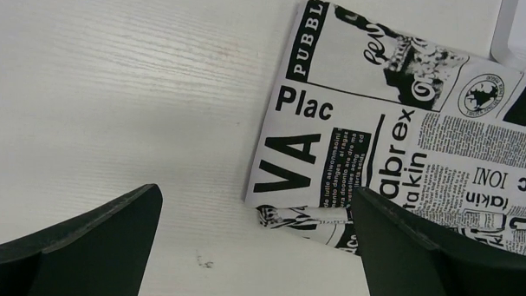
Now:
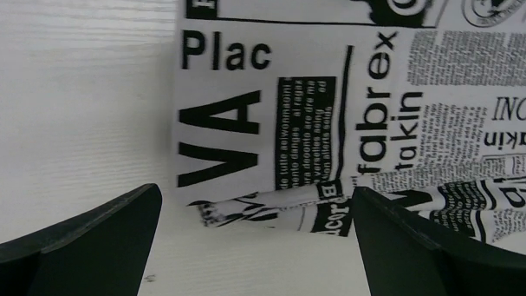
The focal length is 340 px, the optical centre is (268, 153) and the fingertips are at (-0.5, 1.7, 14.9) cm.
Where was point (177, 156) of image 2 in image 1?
[257, 169]
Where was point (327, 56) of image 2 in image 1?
[367, 119]
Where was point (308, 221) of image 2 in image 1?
[336, 237]
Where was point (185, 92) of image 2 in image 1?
[274, 126]
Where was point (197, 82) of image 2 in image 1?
[283, 120]
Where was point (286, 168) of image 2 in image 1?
[328, 192]
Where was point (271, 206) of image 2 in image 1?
[314, 218]
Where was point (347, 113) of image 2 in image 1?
[374, 160]
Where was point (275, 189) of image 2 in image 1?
[319, 206]
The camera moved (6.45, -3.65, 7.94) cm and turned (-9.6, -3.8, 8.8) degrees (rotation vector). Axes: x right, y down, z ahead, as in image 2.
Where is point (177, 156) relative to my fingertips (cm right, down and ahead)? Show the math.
In image 1: (257, 169)
Lens distortion: small
Without the rotation = (257, 169) rotated by (9.6, 3.8, -8.8) degrees = (278, 112)
Parallax in x = 278 − 177 = 101 px
Pixels from centre = 278 − 268 = 10 px
Depth = (focal length × move right − pixels from centre × move ahead) / parallax = (340 × 6.45 − 10 × 7.94) / 101 = (2193 − 79.4) / 101 = 2113.6 / 101 = 20.9 cm
Right of the camera = (x − centre x) × depth / focal length = (177 − 268) × 20.9 / 340 = -5.6 cm
Down from the camera = (y − centre y) × depth / focal length = (156 − 153) × 20.9 / 340 = 0.2 cm
From the fingertips = (right, down, depth) − fingertips = (-5.6, 0.2, 20.9) − (-0.5, 1.7, 14.9) = (-5.1, -1.5, 6.0) cm
Between the fingers? no
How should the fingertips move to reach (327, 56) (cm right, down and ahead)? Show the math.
In image 1: (367, 119)
Lens distortion: small
Without the rotation = (367, 119) rotated by (9.6, 3.8, -8.8) degrees = (385, 41)
Parallax in x = 385 − 327 = 58 px
Pixels from centre = 385 − 268 = 117 px
Depth = (focal length × move right − pixels from centre × move ahead) / parallax = (340 × 6.45 − 117 × 7.94) / 58 = (2193 − 928.98) / 58 = 1264.02 / 58 = 21.8 cm
Right of the camera = (x − centre x) × depth / focal length = (327 − 268) × 21.8 / 340 = 3.8 cm
Down from the camera = (y − centre y) × depth / focal length = (56 − 153) × 21.8 / 340 = -6.2 cm
From the fingertips = (right, down, depth) − fingertips = (3.8, -6.2, 21.8) − (-0.5, 1.7, 14.9) = (4.3, -7.9, 6.9) cm
Between the fingers? no
